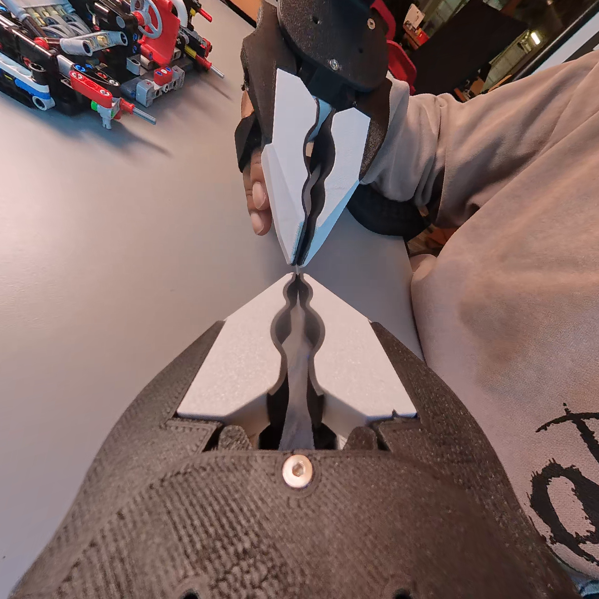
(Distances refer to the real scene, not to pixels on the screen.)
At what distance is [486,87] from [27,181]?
245.83 inches

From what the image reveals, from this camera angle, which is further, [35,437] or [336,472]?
[35,437]

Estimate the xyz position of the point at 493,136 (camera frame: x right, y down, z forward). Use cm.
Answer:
(23.2, -19.5, 30.0)

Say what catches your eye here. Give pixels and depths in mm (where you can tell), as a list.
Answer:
- pale grey table (97,259): 146 mm
- part-built model (97,55)

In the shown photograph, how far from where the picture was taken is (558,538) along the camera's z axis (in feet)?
0.59

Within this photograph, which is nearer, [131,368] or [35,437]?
[35,437]

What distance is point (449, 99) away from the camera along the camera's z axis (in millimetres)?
343

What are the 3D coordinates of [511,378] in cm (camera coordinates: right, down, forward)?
(18.6, 6.9, 22.1)

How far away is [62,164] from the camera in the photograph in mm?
160

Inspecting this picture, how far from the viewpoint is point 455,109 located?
1.098ft

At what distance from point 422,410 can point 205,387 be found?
0.194 feet

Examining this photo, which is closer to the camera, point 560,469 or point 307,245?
point 307,245

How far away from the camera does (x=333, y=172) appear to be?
14.8cm

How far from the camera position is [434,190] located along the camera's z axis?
381 millimetres

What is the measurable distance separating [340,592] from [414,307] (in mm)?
298

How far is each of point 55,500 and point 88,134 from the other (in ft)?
0.72

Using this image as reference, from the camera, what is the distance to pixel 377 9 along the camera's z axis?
1003 mm

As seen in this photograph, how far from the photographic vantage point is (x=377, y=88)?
0.16 meters
